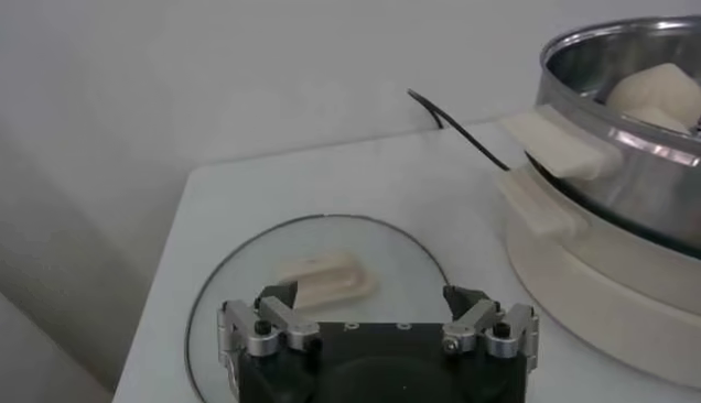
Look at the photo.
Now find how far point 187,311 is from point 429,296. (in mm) 256
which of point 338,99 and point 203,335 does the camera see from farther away point 338,99
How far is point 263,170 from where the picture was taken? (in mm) 594
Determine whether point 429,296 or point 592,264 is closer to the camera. point 592,264
